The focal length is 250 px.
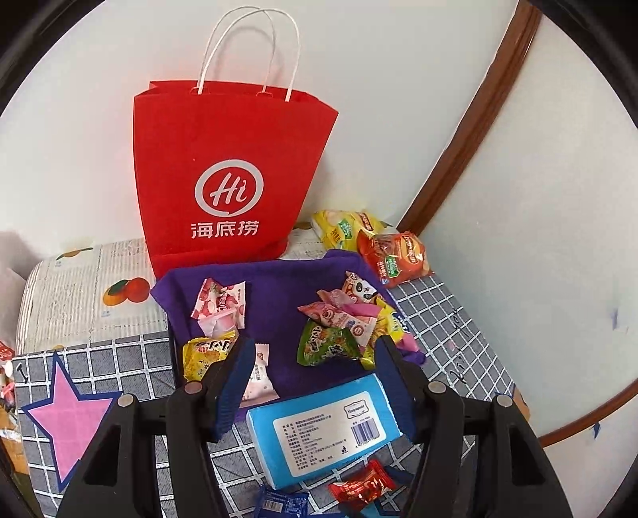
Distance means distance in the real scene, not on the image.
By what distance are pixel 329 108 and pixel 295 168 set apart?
89mm

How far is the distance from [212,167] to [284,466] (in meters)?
0.313

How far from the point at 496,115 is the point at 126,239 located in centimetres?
91.1

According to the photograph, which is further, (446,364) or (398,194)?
(398,194)

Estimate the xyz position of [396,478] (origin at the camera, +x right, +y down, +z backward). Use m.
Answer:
(0.101, 0.253, -0.217)

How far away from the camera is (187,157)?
20.7 centimetres

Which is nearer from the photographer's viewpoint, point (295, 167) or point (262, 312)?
point (295, 167)

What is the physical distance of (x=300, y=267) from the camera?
40.2 centimetres

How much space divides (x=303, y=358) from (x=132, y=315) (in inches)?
9.93

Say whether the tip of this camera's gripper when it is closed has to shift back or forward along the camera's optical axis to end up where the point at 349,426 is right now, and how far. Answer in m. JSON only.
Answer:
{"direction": "forward", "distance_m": 0.091}

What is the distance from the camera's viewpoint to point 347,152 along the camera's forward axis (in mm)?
445

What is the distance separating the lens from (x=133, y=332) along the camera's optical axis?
259 millimetres

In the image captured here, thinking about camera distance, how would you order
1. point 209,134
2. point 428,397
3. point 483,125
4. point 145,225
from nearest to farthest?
1. point 428,397
2. point 209,134
3. point 145,225
4. point 483,125

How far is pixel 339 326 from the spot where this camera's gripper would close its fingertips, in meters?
0.195

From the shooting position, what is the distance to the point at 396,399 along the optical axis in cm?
8.1

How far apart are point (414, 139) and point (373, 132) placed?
132mm

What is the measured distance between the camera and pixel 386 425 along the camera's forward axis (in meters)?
0.233

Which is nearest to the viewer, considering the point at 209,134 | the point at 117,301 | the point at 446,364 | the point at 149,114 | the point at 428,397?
the point at 428,397

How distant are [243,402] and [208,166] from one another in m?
0.268

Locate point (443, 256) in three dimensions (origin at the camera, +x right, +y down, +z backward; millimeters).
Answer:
(398, -64, -687)

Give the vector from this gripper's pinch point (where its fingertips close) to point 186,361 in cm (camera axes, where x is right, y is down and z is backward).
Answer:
(-13.5, 5.4, -9.1)

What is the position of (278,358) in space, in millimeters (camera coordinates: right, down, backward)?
(-49, 107, -310)

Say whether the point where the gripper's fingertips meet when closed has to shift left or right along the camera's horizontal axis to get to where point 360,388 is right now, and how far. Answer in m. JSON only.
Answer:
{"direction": "right", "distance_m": 0.051}

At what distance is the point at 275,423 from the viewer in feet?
0.667

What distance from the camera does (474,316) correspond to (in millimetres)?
620

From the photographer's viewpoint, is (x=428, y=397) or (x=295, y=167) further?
(x=295, y=167)

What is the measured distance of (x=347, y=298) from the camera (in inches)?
14.41
